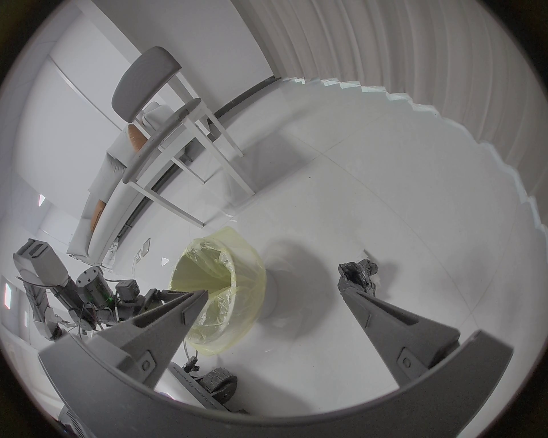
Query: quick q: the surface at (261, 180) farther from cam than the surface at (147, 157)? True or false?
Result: True
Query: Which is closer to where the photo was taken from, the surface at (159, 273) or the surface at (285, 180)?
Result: The surface at (285, 180)
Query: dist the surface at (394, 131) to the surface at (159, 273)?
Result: 1.510 m
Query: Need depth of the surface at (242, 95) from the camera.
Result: 1.618 m
